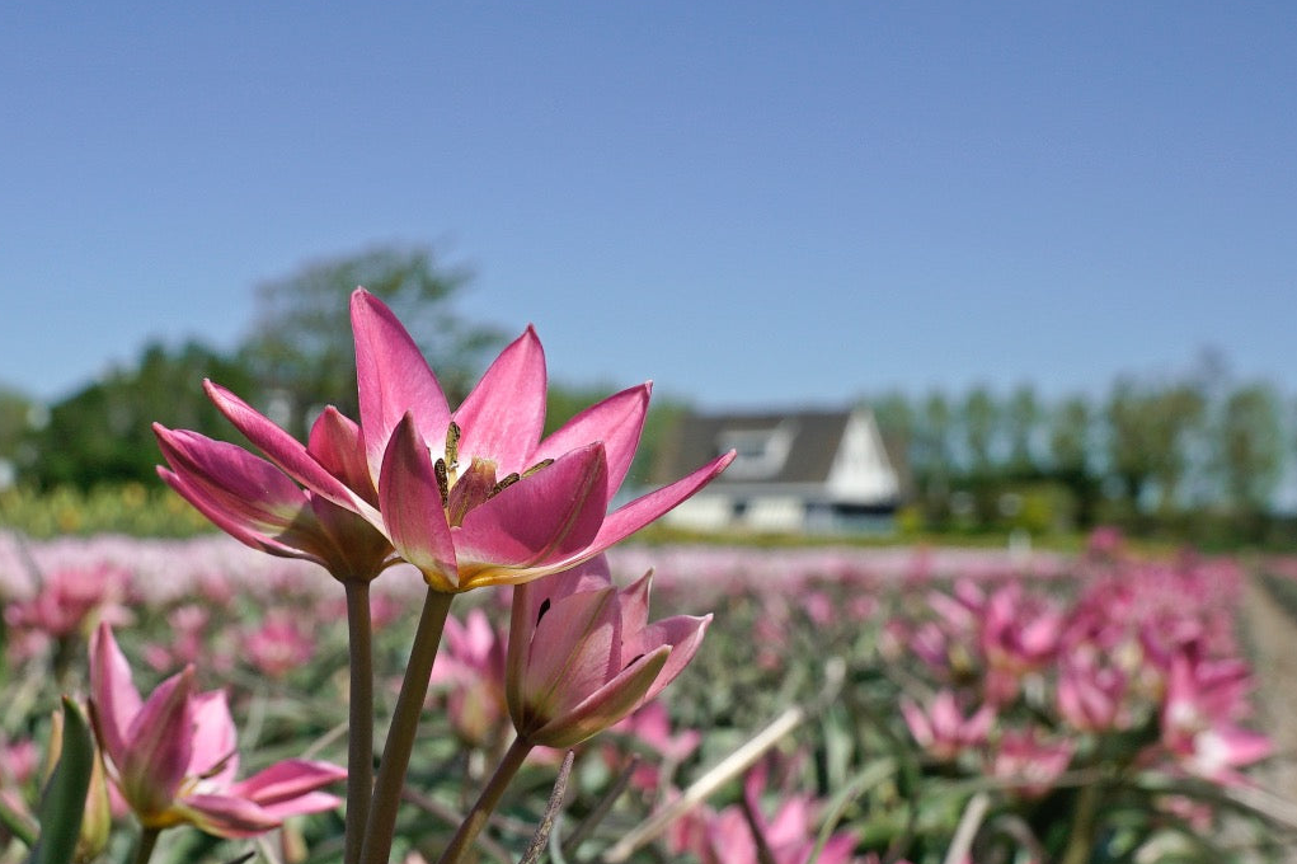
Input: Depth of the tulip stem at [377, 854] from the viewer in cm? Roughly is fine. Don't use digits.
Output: thirty-five centimetres
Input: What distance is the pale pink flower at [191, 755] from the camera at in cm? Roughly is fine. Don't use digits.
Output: forty-six centimetres
